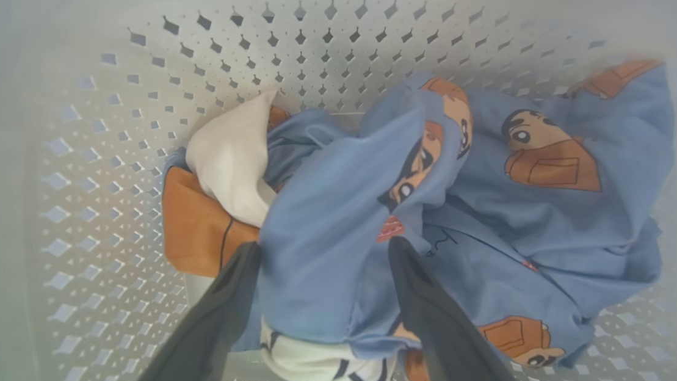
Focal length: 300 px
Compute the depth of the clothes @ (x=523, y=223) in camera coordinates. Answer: 0.140 m
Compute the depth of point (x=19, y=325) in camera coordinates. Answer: 0.090 m
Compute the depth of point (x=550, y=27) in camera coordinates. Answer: 0.128 m
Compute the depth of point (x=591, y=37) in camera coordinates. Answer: 0.129 m
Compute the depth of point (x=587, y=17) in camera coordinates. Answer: 0.122 m
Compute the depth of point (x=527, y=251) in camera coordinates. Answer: 0.135 m
